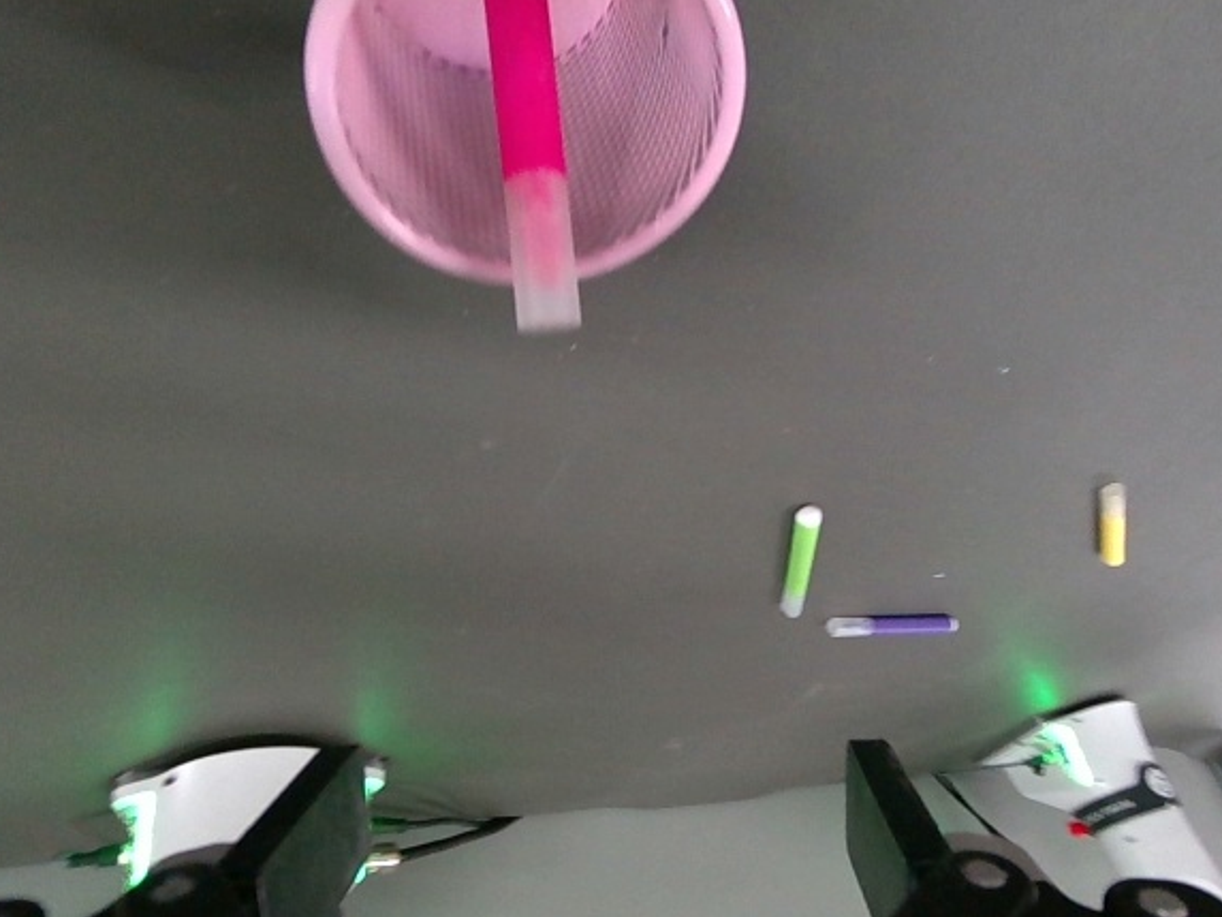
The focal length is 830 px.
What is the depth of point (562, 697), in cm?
66.1
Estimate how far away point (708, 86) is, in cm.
18.4
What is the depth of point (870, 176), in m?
0.321
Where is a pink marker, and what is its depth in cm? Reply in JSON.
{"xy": [530, 127], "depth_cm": 18.7}
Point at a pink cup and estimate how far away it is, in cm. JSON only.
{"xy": [644, 30], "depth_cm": 21.9}
